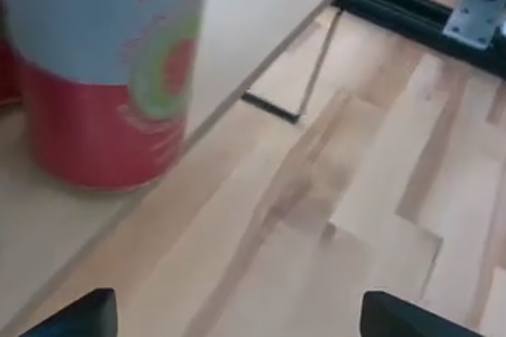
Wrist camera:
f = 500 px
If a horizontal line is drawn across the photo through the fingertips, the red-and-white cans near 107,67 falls above it.
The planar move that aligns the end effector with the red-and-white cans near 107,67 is 36mm to the left and 49mm up.
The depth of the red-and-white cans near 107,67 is 149mm.
